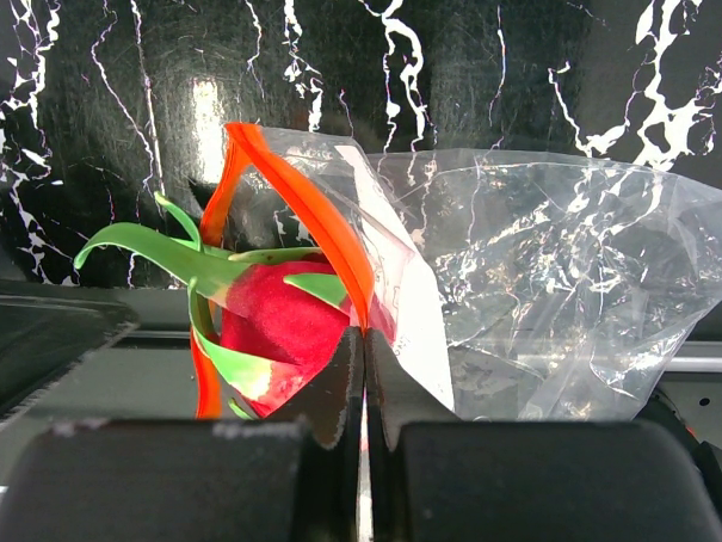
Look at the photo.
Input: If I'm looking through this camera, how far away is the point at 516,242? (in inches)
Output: around 10.2in
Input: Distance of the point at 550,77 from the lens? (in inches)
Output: around 9.1in
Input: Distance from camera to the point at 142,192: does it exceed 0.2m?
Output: yes
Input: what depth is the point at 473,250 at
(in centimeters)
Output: around 26.2cm
